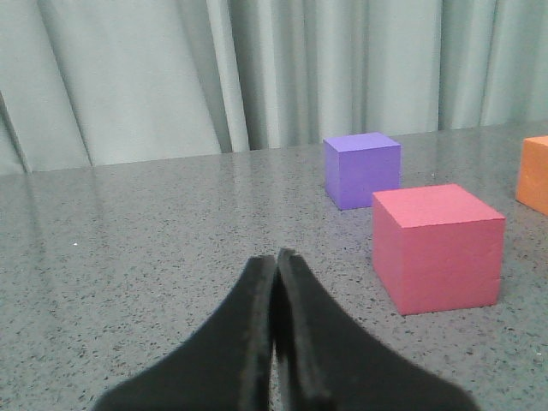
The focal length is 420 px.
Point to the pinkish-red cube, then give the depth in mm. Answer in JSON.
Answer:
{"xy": [437, 247], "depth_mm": 241}

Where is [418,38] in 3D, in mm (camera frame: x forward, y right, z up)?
(629, 213, 220)

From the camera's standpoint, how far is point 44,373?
234 mm

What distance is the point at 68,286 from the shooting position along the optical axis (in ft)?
1.045

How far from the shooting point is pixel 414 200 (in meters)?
0.271

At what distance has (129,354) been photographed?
0.243m

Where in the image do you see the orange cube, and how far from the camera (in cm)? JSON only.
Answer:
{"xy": [535, 174], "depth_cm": 36.9}

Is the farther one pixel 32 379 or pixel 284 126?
pixel 284 126

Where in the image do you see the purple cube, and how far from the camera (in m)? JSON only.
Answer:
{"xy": [361, 168], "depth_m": 0.398}

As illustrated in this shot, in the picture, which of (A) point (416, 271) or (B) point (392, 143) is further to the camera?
(B) point (392, 143)

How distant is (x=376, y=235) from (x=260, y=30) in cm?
42.1

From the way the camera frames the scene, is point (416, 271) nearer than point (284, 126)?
Yes

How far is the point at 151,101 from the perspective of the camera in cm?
62.0

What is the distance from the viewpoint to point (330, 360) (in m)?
0.067

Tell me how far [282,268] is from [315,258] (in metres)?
0.222

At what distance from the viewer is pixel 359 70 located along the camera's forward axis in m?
0.670

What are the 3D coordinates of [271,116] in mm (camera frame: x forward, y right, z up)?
(652, -6, 108)

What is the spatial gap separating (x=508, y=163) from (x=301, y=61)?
1.068ft

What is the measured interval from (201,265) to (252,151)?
337 millimetres

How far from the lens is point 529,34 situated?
25.74 inches
